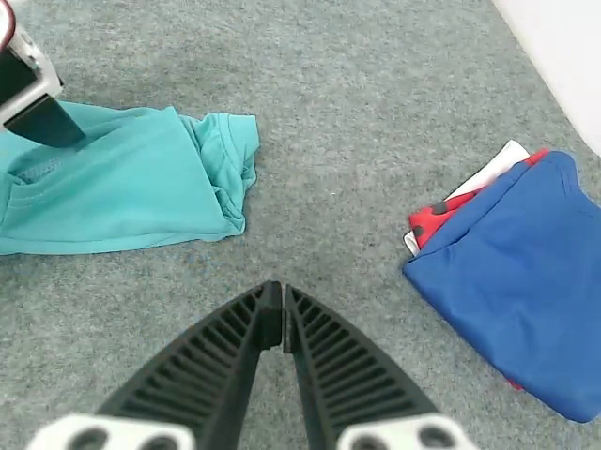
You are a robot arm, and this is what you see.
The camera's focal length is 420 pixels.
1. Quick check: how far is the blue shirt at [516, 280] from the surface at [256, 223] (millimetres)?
191
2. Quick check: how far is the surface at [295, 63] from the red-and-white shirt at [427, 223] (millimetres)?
200
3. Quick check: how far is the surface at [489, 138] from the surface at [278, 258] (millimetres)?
261
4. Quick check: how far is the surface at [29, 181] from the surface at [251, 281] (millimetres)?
153
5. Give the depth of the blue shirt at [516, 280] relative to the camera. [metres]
0.303
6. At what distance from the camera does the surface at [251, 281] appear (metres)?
0.292
